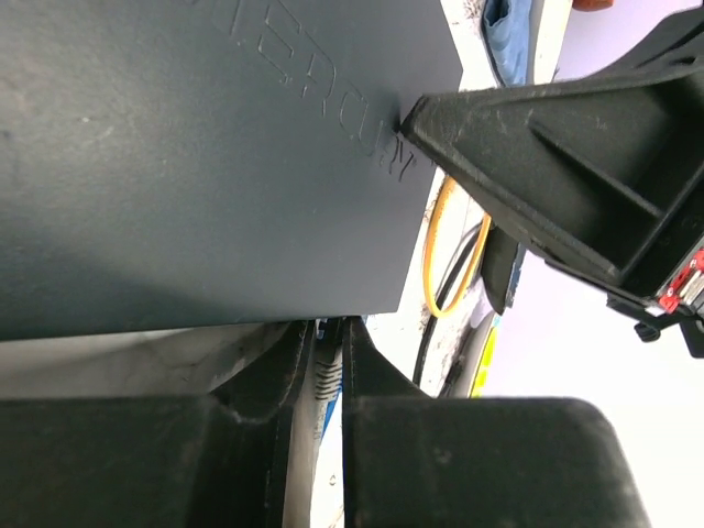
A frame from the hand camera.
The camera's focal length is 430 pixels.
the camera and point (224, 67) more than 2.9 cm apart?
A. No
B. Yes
B
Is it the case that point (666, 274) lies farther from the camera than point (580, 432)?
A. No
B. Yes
B
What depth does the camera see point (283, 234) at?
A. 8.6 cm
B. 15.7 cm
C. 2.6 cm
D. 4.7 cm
A
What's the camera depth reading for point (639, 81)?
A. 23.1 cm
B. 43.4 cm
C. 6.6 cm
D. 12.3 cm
D
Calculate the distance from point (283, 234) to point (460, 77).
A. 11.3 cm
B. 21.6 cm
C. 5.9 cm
A
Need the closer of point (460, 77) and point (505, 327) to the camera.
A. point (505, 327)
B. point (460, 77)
B
